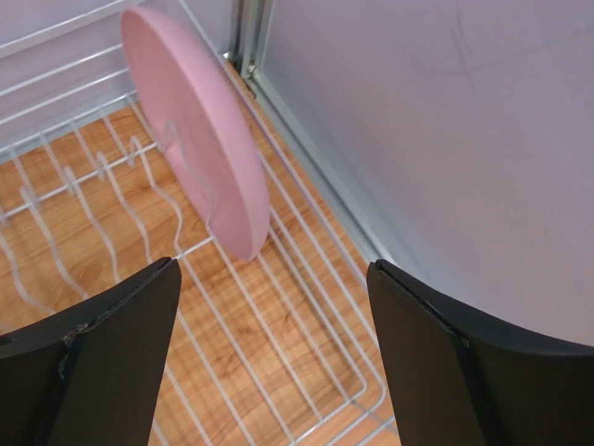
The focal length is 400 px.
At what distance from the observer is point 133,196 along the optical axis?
1.259 ft

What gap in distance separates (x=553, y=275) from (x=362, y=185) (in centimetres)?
19.0

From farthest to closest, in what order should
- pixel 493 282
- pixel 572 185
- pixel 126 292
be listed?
pixel 493 282
pixel 572 185
pixel 126 292

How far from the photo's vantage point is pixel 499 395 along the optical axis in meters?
0.064

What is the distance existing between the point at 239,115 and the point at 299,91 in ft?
0.747

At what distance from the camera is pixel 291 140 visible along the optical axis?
0.441 metres

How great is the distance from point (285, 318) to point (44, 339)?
32.3 cm

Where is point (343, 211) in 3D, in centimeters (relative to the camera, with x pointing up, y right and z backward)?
(1.2, 4.9, -42.9)

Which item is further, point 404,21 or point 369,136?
point 369,136

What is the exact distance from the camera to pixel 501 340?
75mm

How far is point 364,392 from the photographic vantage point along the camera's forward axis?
386 millimetres

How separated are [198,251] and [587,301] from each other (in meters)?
0.313

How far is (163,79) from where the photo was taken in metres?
0.296

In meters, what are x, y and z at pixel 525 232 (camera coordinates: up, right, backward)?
(-0.007, 0.164, -0.297)

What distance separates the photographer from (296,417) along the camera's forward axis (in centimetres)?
36.5

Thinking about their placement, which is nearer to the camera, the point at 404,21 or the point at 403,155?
the point at 404,21

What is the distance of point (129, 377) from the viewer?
99 millimetres

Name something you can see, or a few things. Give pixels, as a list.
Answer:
- pink plate (197, 131)
